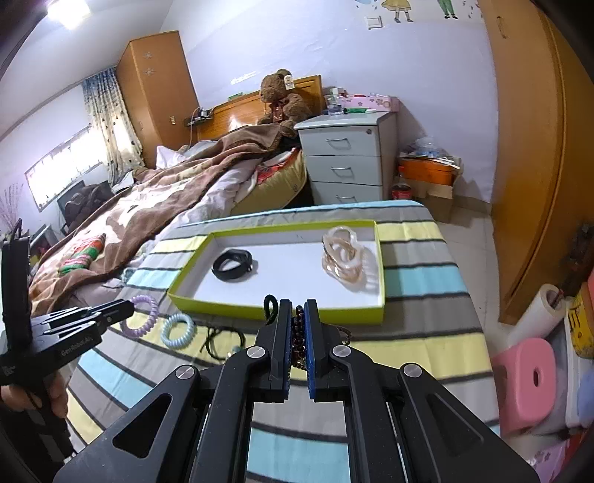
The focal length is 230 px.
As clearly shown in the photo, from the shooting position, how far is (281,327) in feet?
0.310

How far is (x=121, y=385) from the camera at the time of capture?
19.7cm

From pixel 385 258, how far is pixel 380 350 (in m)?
0.132

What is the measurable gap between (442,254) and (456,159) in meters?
1.083

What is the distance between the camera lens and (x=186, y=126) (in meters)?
1.846

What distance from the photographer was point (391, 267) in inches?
10.77

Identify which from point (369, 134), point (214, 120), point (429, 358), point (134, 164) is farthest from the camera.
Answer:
point (134, 164)

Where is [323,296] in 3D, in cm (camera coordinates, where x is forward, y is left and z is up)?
(26.2, -3.3, -5.5)

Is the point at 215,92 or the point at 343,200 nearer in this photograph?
the point at 343,200

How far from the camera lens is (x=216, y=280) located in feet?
1.064

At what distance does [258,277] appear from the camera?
1.018ft

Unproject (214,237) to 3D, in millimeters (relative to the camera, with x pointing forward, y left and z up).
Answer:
(386, 144, 21)

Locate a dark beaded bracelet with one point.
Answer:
(298, 334)

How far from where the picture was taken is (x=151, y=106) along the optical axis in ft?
4.923

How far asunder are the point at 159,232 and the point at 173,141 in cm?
167.9

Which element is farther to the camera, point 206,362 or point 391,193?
point 391,193

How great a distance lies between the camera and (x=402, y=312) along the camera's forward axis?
0.721 ft

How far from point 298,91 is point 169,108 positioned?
4.515 feet
